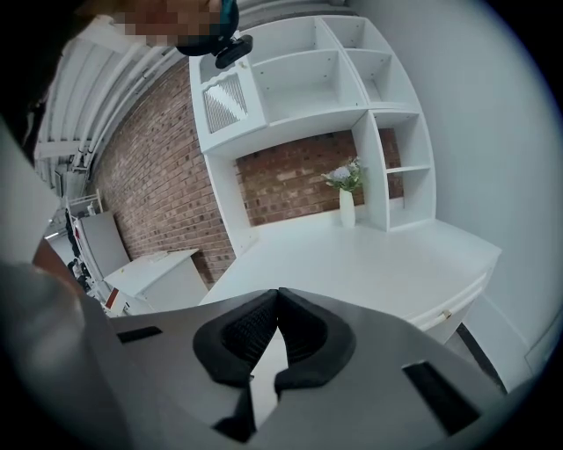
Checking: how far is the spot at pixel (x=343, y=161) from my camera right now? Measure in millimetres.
The depth is 687mm.
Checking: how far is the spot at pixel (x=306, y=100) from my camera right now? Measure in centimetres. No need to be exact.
56cm or so.
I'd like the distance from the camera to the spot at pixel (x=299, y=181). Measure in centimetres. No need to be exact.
I'd estimate 76cm.
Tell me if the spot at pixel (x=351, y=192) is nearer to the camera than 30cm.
no
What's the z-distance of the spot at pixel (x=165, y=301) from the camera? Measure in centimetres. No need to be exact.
I'd say 60cm.
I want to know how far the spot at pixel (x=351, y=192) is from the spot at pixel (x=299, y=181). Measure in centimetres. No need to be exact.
approx 30cm
